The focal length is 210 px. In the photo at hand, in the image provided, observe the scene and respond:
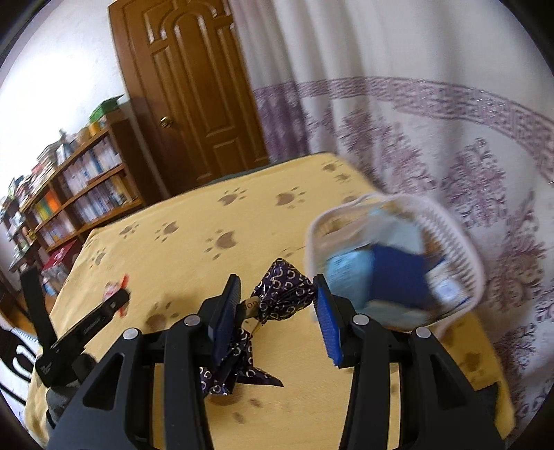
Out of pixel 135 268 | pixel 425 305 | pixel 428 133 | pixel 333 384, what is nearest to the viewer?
pixel 425 305

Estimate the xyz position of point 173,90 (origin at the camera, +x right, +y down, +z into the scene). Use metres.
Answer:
(-0.618, -0.834, 0.996)

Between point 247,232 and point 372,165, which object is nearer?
point 247,232

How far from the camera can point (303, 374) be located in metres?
0.17

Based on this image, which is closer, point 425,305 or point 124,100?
point 425,305

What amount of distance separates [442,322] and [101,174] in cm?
161.4

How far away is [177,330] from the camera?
0.216ft

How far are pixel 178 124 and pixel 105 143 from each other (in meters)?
0.51

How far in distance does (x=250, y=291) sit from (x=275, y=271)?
6.81 inches

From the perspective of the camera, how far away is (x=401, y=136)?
250mm

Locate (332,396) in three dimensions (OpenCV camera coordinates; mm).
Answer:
(54, 159, 146)

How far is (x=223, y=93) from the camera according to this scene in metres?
1.07

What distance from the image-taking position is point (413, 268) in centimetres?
14.8

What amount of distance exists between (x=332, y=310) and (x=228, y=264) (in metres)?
0.25

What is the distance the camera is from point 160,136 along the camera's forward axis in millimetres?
1152

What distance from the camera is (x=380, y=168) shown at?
0.50m

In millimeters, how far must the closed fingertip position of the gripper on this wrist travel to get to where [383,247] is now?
102

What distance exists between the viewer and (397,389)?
0.13m

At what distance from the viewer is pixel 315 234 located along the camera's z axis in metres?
0.23

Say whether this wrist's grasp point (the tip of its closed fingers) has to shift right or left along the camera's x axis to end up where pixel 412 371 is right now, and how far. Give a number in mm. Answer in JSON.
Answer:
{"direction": "right", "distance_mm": 46}

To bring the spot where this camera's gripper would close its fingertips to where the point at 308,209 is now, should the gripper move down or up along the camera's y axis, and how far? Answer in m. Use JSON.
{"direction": "up", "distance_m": 0.066}

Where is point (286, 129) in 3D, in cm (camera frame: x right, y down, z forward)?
(5.1, -44.2, 90.3)

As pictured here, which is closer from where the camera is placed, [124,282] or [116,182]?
[124,282]

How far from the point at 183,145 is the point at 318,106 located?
38.48 inches

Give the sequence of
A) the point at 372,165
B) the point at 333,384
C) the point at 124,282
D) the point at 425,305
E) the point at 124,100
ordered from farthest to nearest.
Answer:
the point at 124,100 → the point at 372,165 → the point at 124,282 → the point at 333,384 → the point at 425,305

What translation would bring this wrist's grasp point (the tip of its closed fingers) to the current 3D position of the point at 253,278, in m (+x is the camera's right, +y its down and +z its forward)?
(-0.030, 0.034, 0.153)

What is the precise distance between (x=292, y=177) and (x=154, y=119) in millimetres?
1166
